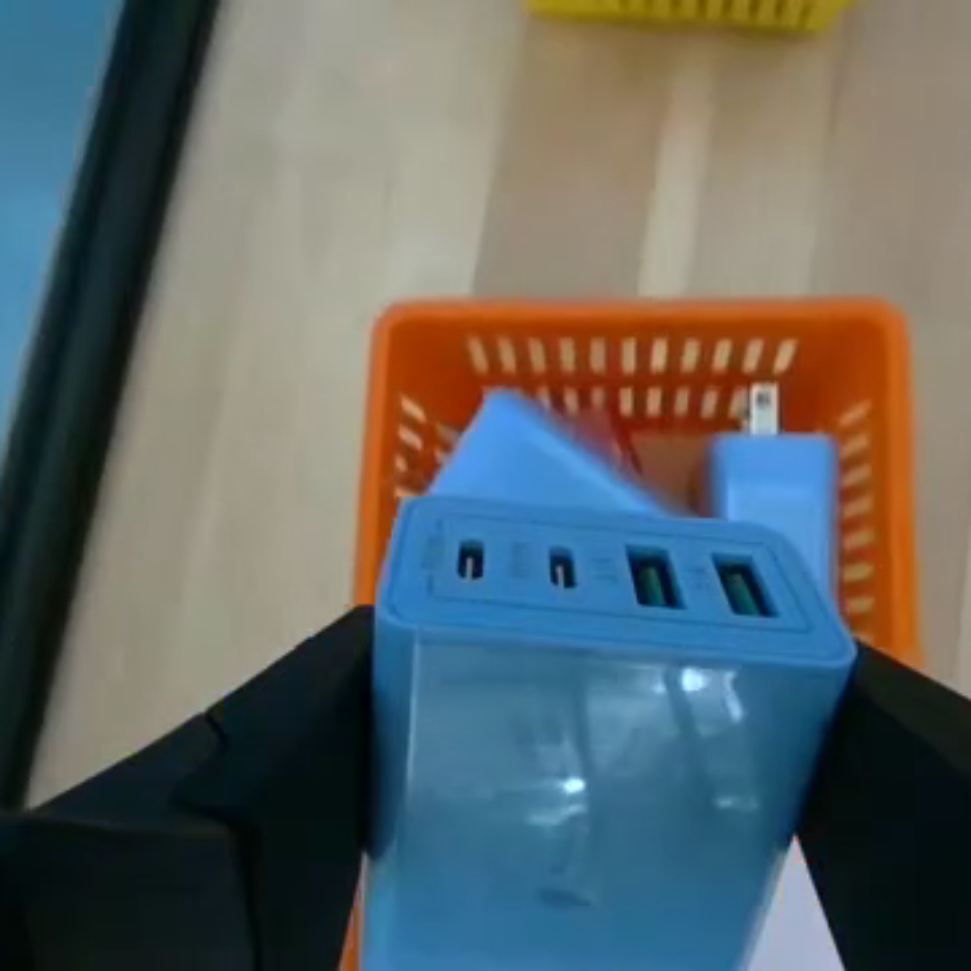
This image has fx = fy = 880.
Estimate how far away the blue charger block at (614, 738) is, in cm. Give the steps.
Real size ≈ 4.3 cm
Endpoints: (377, 731), (822, 746)
Size in the image = √((822 - 377)² + (746 - 731)²) = 445 px
Distance from the camera = focal length × real size / size in the image = 880 × 4.3 / 445 = 8.5 cm
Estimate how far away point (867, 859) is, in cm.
7.9
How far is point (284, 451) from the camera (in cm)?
25.2
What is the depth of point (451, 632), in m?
0.079
